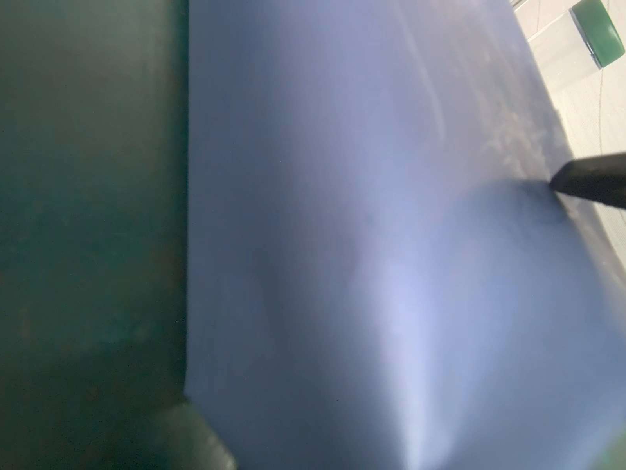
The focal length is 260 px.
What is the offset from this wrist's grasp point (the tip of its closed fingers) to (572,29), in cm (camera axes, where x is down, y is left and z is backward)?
(-28.7, -32.5, -22.2)

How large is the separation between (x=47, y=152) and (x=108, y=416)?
7.0 centimetres

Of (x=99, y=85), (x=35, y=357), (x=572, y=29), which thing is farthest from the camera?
(x=572, y=29)

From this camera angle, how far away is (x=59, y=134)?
77mm

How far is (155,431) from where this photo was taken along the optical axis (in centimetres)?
7.3

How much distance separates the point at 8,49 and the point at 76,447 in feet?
0.338

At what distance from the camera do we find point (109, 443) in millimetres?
68

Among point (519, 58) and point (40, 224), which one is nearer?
point (40, 224)

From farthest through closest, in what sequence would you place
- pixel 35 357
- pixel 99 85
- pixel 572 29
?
pixel 572 29
pixel 99 85
pixel 35 357

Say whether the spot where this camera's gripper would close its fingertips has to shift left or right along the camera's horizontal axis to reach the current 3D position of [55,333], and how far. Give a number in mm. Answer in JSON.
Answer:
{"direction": "left", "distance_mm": 65}

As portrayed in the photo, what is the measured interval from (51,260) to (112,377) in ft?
0.109

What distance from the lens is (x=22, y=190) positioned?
7.0 centimetres

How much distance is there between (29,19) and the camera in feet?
0.261

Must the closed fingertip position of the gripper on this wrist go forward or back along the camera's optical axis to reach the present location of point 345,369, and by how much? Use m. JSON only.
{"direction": "back", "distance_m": 0.052}

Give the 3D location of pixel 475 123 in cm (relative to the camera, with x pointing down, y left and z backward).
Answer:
(-2.3, -3.6, -5.7)

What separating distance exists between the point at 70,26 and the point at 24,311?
0.279 ft

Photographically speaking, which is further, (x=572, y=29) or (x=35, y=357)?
(x=572, y=29)

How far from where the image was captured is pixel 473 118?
0.189 feet

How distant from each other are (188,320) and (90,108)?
0.230 ft

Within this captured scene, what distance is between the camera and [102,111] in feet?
0.277

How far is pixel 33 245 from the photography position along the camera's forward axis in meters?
0.069

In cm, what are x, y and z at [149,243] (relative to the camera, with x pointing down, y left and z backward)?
(0.2, 5.2, -8.4)

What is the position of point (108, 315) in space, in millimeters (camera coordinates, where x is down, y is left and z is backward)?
(21, 57, -74)

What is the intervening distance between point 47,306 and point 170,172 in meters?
0.048

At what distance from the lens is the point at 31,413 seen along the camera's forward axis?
2.45 inches

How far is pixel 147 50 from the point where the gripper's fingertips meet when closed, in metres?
0.130
